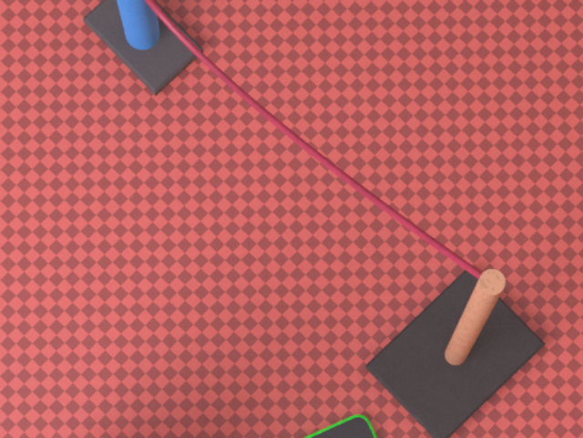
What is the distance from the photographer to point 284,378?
2.026 meters

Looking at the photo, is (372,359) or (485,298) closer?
(485,298)

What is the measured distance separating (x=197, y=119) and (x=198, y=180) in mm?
50

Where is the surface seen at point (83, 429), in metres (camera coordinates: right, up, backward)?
(-0.165, -0.166, -2.019)

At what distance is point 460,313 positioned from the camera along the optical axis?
2.021 m

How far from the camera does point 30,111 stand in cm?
206.5

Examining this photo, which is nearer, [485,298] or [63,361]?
[485,298]

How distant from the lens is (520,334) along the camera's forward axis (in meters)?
2.018

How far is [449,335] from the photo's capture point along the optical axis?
201.8 centimetres

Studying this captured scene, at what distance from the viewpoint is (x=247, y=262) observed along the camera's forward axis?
2.043 metres

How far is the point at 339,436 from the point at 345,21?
340 millimetres

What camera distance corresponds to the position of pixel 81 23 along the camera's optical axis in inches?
81.84

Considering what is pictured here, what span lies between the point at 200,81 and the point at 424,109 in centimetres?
18.4

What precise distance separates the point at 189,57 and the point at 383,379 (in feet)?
0.995

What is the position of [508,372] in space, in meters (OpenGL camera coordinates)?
(0.172, -0.121, -2.012)

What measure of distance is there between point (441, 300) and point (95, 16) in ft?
1.189

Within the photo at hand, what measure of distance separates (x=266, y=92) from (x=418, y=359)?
0.823 feet

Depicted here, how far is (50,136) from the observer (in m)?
2.062

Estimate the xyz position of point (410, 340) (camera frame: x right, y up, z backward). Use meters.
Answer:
(0.094, -0.096, -2.017)

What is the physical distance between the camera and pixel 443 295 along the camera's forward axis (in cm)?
202.3
